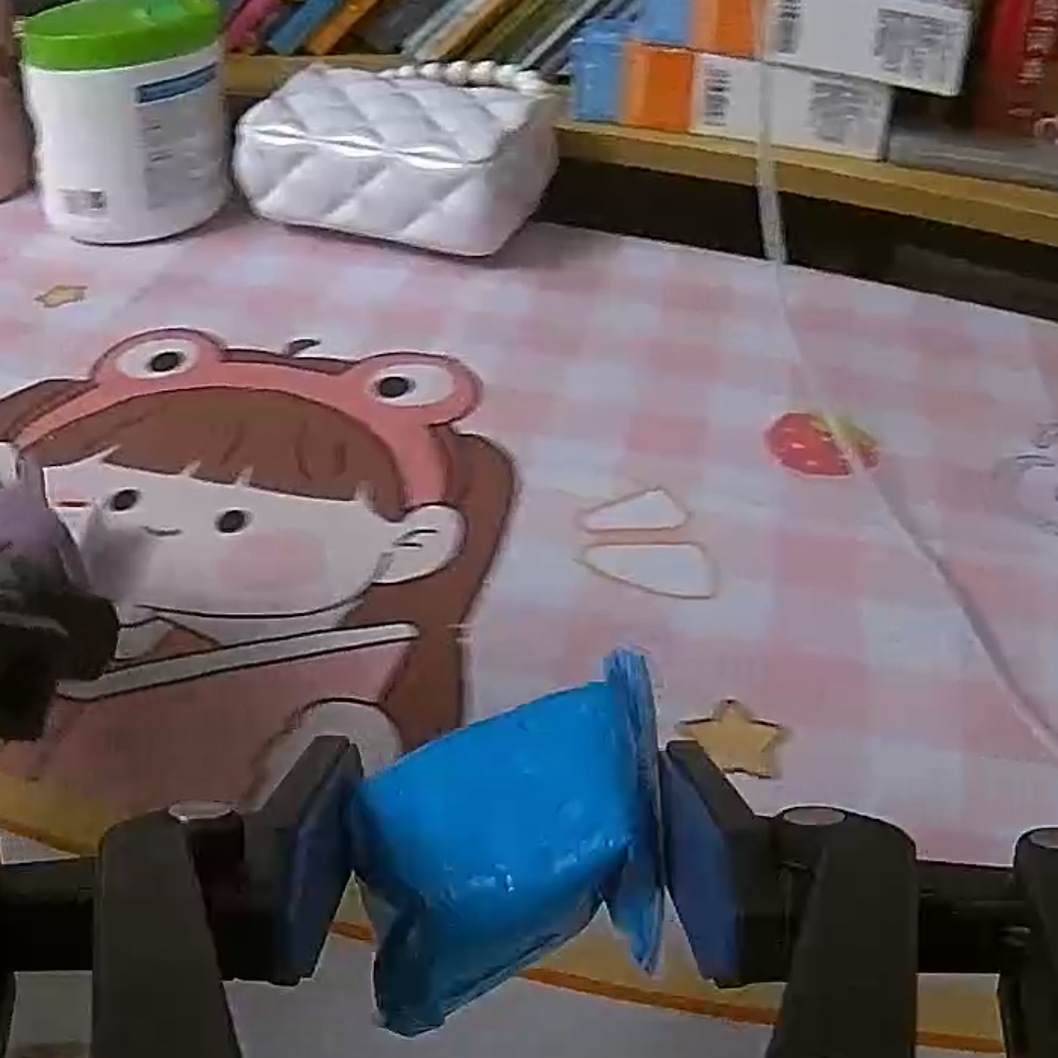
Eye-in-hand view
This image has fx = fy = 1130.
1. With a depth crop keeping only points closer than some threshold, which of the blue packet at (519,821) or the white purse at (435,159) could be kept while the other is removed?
The blue packet
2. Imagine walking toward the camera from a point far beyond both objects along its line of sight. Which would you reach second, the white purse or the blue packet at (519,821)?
The blue packet
